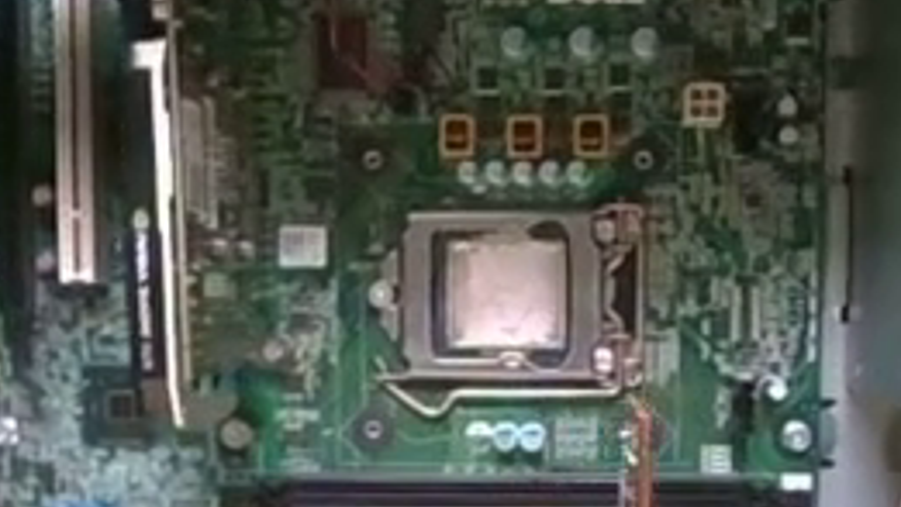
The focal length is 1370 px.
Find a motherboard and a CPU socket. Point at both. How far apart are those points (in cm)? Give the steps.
Motherboard: at (357, 201), depth ~ 38.1 cm
CPU socket: at (509, 301), depth ~ 37.7 cm
Difference across the image ~ 5.1 cm
Depth difference = 38.1 - 37.7 = 0.4 cm
Straight-line distance = sqrt(difference across the image**2 + depth difference**2) = sqrt(5.1**2 + 0.4**2) = 5.1 cm
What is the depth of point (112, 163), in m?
0.374
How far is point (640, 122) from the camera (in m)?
0.377
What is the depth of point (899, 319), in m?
0.329
